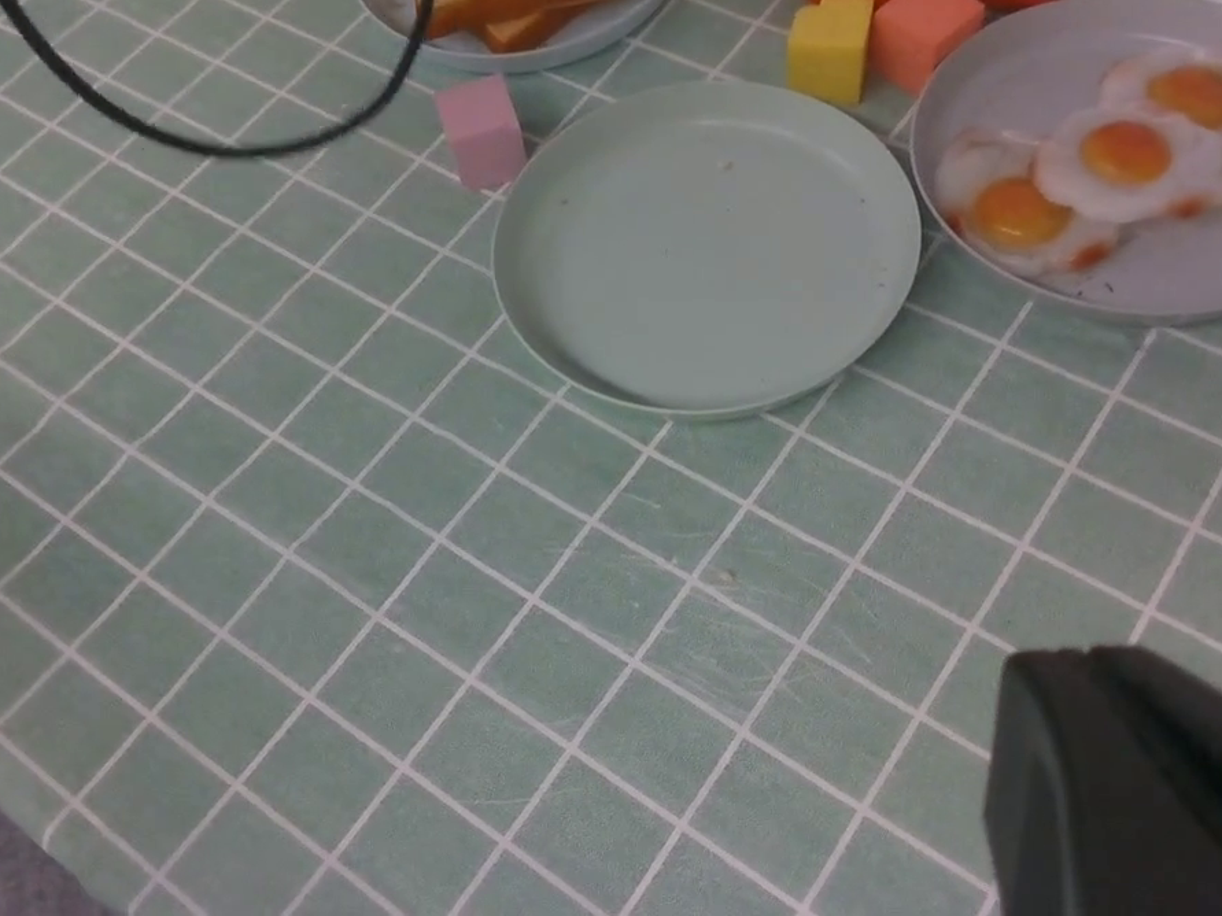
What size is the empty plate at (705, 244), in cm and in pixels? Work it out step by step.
True size ~ 18.7 cm
Edge pixels: (500, 209), (912, 281)
Apparent size = sqrt((912 - 500)**2 + (281 - 209)**2) = 418 px
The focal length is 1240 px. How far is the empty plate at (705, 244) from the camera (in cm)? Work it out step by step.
Distance from the camera = focal length * true size / apparent size = 1240 * 18.7 / 418 = 55.5 cm
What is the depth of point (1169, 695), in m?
0.098
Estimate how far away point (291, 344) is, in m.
0.567
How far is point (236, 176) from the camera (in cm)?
62.9
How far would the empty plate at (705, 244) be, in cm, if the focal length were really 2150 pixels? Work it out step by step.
Distance from the camera = focal length * true size / apparent size = 2150 * 18.7 / 418 = 96.2 cm
